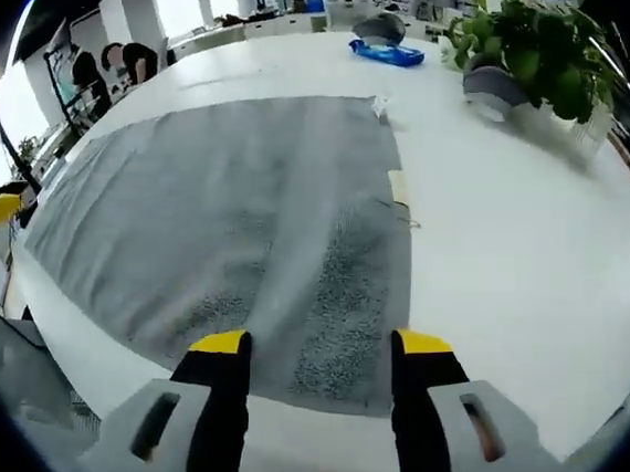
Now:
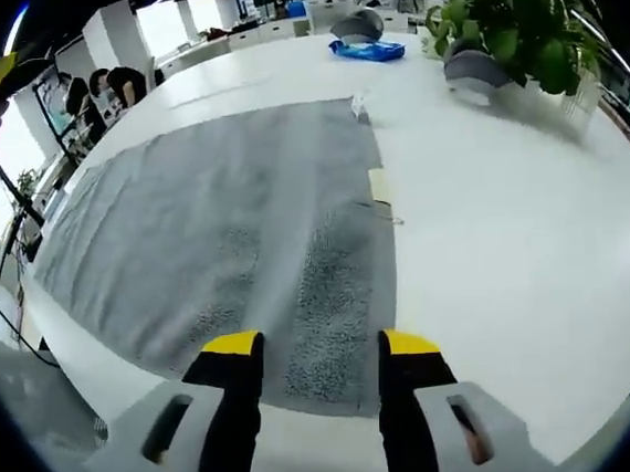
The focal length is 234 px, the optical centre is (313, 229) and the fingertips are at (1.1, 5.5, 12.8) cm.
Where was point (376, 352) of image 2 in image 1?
[389, 351]
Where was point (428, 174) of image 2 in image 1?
[445, 181]
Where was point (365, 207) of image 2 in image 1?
[385, 206]
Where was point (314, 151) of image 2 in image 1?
[334, 146]
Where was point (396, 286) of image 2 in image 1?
[410, 288]
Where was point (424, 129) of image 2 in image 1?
[442, 138]
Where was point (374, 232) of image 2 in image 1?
[392, 232]
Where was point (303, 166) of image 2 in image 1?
[322, 159]
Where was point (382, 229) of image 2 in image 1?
[401, 230]
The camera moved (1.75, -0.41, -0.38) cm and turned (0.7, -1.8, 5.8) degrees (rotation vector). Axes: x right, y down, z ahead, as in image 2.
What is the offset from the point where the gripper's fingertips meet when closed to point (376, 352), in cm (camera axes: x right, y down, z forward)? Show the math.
In image 1: (389, 351)
Lens distortion: too large to triangulate
Depth by eye ~ 11.6 cm
Right of the camera ~ 3.6 cm
Down from the camera ~ 6.9 cm
From the fingertips = (right, down, depth) - fingertips = (3.6, 6.9, 11.6) - (1.1, 5.5, 12.8) = (2.5, 1.4, -1.2) cm
Is that point where the fingertips would close? maybe
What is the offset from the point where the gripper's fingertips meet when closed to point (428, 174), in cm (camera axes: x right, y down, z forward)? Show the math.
In image 1: (445, 181)
Lens distortion: too large to triangulate
Depth by eye ~ 18.6 cm
Right of the camera ~ 10.1 cm
Down from the camera ~ -4.9 cm
From the fingertips = (right, down, depth) - fingertips = (10.1, -4.9, 18.6) - (1.1, 5.5, 12.8) = (9.0, -10.4, 5.8) cm
Is that point where the fingertips would close? no
